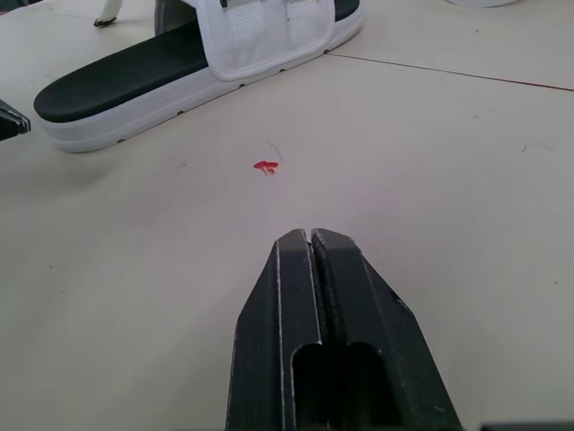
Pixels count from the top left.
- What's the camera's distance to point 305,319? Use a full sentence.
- In this image, the depth of point 305,319 is roughly 6.3 centimeters.
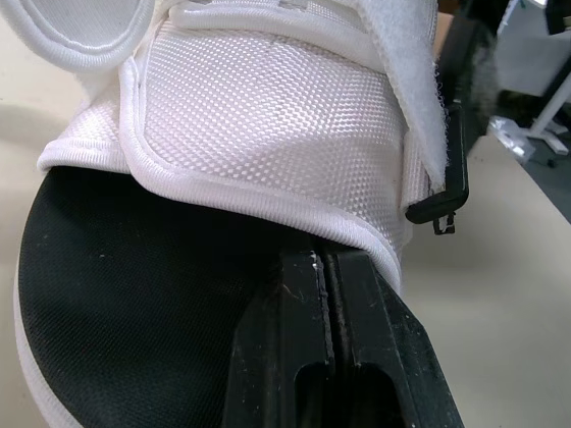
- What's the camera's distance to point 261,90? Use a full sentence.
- In this image, the depth of point 261,90 is roughly 9.5 centimeters.
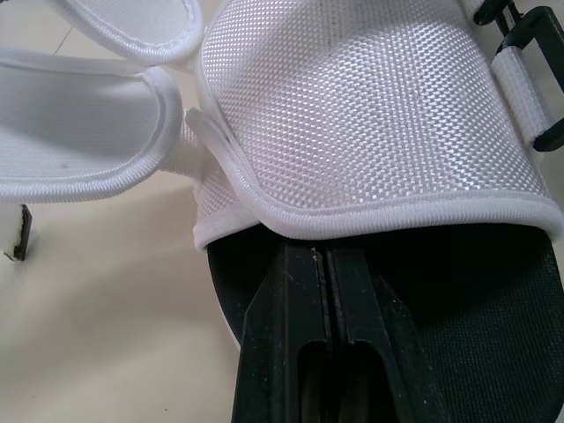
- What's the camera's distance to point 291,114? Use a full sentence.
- In this image, the depth of point 291,114 is roughly 8.5 centimeters.
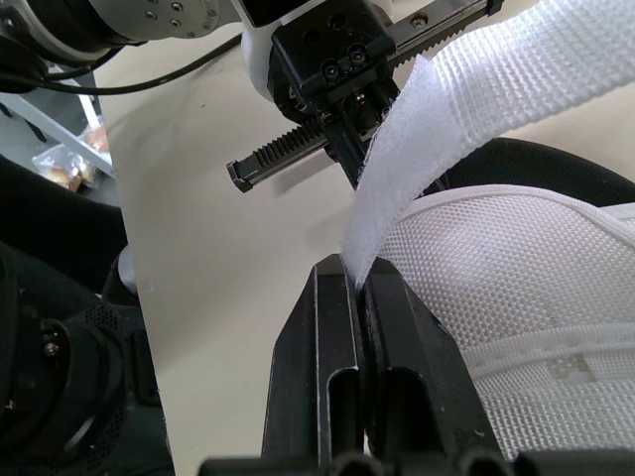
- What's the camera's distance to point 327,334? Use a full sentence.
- In this image, the depth of point 327,334 is roughly 6.4 centimeters.
